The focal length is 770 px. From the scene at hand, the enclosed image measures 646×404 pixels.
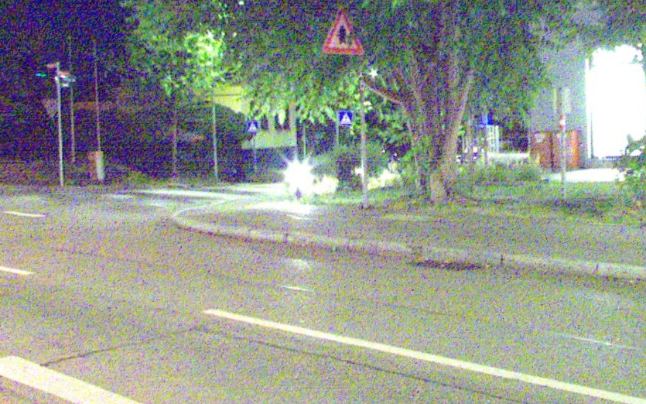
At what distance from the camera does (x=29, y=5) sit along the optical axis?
3442 cm

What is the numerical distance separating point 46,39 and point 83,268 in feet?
86.5

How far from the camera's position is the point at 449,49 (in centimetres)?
1264

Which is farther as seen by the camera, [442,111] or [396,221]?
[442,111]

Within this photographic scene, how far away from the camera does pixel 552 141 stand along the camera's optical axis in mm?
24242

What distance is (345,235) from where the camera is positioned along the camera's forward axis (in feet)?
33.3

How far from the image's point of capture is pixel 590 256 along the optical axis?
7.95 metres

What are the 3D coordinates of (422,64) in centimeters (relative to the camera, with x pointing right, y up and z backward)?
(172, 228, -1300)

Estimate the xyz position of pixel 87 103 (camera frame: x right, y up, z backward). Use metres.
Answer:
(-13.95, 5.75, -46.91)

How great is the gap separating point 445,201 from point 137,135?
29.2 m

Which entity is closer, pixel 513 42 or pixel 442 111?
pixel 513 42

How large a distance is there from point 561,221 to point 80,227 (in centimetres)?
805

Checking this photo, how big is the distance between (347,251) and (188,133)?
30.1 meters

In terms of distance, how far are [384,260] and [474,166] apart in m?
8.60

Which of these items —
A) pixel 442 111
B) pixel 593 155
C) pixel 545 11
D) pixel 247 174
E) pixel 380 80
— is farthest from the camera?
pixel 247 174

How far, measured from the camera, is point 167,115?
38.8 meters

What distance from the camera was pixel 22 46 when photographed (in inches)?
1250

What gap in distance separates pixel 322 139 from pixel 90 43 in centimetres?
2251

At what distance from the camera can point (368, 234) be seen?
10232 mm

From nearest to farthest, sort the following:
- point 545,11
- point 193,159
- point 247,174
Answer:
point 545,11
point 193,159
point 247,174

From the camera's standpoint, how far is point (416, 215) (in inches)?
457

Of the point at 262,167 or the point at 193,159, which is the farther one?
the point at 262,167

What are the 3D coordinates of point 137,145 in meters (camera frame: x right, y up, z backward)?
(-9.21, 2.76, -39.19)
